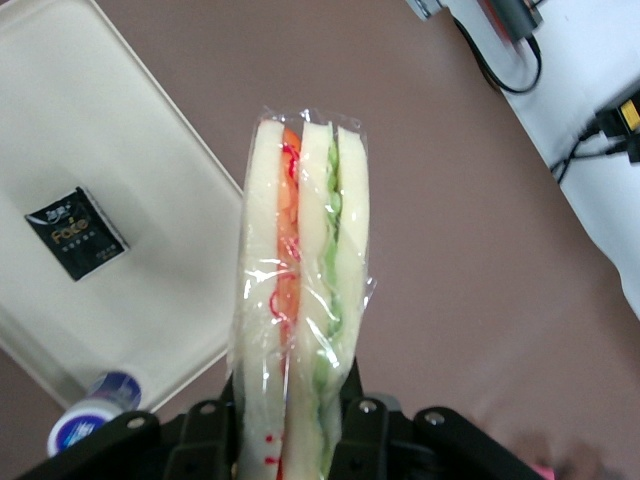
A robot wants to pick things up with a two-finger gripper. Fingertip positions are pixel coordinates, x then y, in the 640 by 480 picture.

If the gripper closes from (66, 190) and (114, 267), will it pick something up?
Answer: Yes

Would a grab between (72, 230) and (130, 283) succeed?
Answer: No

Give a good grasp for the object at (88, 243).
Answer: [[48, 255], [120, 212]]

